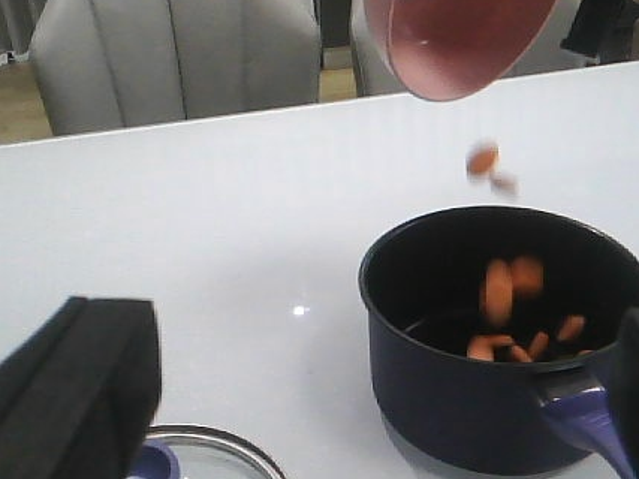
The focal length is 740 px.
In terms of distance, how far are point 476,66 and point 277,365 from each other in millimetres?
242

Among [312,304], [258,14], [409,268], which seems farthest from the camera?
[258,14]

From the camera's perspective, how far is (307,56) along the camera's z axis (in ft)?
4.219

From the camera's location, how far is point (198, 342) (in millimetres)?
548

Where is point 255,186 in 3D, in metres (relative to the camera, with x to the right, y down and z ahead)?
(-0.066, -0.055, 0.764)

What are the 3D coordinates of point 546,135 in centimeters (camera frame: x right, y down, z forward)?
(26.3, -12.0, 83.1)

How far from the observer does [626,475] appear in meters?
0.303

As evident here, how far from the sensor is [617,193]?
69.7 cm

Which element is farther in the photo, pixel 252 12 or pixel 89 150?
pixel 252 12

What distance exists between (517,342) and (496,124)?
0.420m

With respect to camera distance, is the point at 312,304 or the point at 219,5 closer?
the point at 312,304

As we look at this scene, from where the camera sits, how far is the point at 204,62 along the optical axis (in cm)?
134.7

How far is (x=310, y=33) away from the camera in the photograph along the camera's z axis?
1.271 meters

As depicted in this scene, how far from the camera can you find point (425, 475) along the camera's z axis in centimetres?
42.8

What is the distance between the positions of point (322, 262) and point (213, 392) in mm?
165

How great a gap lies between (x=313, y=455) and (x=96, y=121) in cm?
95.7

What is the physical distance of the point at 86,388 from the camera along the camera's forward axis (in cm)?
8.9

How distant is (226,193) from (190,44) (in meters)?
0.678

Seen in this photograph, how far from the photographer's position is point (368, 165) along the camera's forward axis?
2.590 ft

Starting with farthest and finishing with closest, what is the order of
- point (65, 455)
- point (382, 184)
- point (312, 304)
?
point (382, 184) → point (312, 304) → point (65, 455)

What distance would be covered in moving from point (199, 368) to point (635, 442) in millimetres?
446

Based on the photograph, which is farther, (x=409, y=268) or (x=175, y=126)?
(x=175, y=126)

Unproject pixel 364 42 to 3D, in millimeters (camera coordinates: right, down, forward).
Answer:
(78, -344, 1269)
